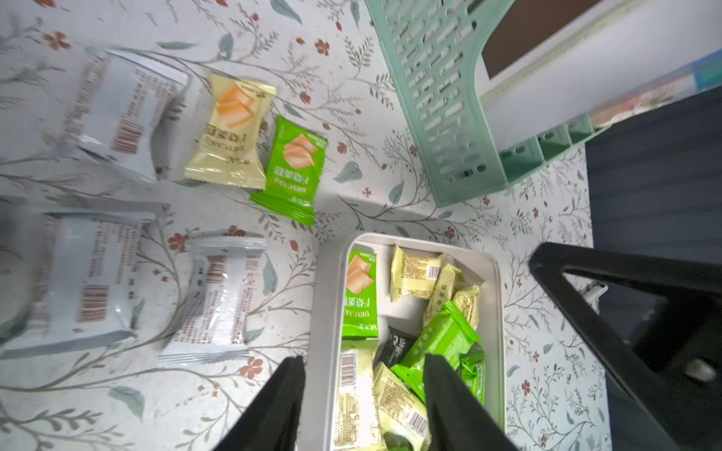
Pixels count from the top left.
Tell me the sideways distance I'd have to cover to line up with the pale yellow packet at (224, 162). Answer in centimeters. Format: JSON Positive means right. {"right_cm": -10.1}
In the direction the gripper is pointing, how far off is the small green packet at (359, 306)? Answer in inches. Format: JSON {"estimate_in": 4.0}
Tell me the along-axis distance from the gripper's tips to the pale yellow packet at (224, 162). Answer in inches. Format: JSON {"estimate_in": 4.9}
